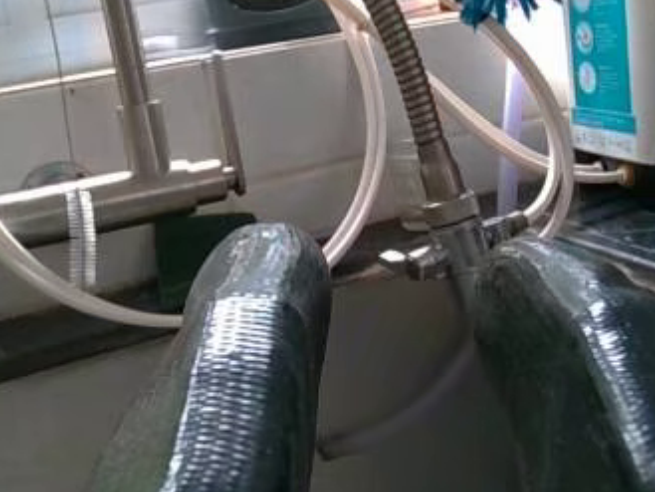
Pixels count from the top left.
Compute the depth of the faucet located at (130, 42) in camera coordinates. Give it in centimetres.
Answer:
approx. 40.7 cm
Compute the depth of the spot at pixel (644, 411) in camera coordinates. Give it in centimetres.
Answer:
approx. 6.2 cm
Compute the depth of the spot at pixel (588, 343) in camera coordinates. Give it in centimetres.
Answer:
approx. 7.0 cm
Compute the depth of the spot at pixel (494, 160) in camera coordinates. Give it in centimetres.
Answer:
approx. 48.4 cm
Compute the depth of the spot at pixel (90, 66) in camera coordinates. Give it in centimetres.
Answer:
approx. 43.9 cm
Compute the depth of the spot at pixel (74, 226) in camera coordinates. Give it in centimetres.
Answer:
approx. 37.8 cm
